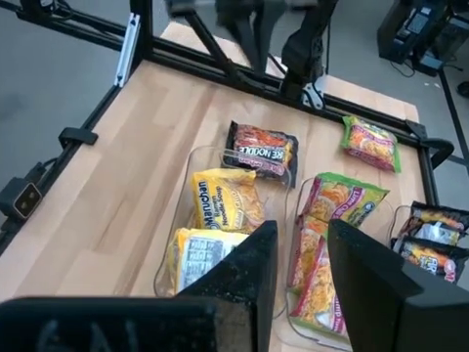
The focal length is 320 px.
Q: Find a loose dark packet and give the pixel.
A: [262, 150]
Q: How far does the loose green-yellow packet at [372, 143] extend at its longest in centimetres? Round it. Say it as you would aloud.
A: fifteen centimetres
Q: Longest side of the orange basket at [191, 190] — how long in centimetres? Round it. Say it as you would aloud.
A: not in view
